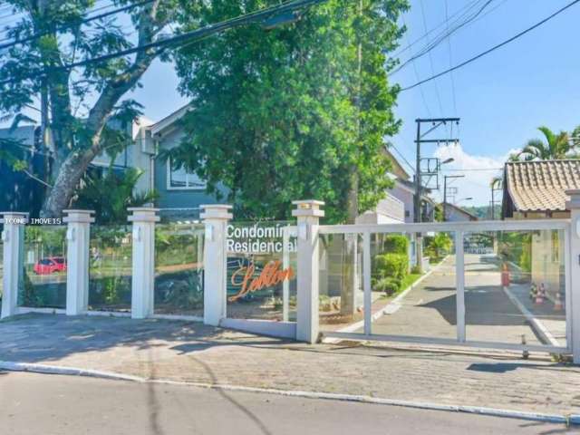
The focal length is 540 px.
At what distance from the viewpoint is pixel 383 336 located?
10.2m

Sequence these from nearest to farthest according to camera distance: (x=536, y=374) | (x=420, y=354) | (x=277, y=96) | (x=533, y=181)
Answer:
(x=536, y=374)
(x=420, y=354)
(x=277, y=96)
(x=533, y=181)

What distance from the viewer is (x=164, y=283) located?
13.2 meters

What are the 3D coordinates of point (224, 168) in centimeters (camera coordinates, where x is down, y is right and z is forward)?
(-119, -158, 1294)

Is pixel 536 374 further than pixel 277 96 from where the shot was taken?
No

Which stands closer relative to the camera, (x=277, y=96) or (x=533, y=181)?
(x=277, y=96)

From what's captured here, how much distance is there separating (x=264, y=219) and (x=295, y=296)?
258 cm

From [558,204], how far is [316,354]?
9.67m

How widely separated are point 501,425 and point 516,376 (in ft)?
7.10

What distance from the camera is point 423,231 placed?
10109 millimetres

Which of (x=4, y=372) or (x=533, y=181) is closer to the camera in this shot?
(x=4, y=372)

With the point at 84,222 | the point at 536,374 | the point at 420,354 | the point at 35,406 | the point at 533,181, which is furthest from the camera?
the point at 533,181

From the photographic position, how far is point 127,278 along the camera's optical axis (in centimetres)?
1360

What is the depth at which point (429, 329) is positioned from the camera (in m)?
10.3

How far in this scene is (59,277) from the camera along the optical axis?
14305mm

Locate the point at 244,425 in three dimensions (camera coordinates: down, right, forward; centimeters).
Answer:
(231, -51, 596)

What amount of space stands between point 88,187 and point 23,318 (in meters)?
5.73

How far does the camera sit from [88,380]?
26.8ft

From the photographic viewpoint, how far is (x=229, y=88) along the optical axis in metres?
12.6

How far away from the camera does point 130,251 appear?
13602mm

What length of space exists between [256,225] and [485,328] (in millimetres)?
5032

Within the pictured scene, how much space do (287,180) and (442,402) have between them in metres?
6.61

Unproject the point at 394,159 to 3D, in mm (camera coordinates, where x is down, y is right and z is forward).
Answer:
(-4185, 7612, 39125)
